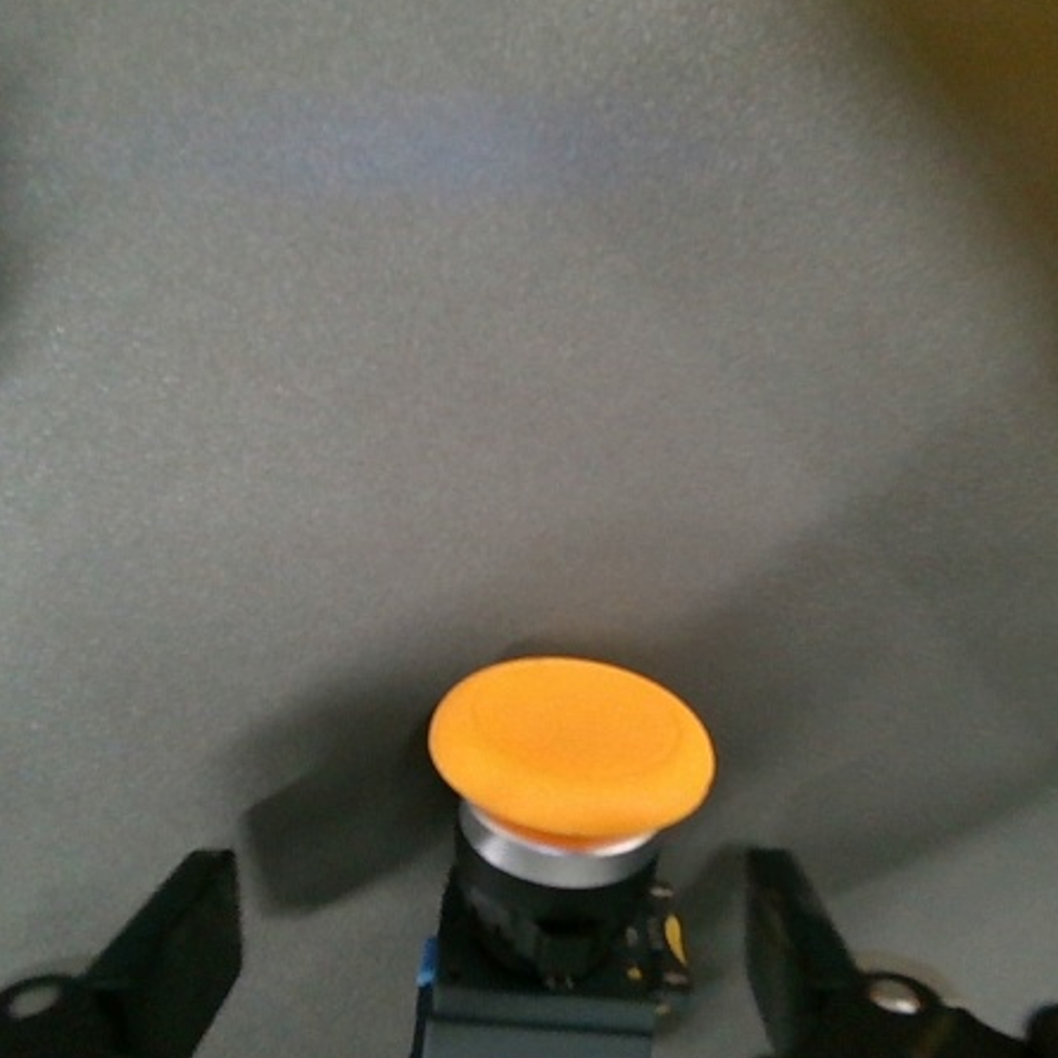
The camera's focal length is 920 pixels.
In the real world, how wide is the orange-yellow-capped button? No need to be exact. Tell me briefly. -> My estimate is 0.04 m.
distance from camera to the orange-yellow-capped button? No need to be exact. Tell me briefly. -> Estimated at 0.12 m.
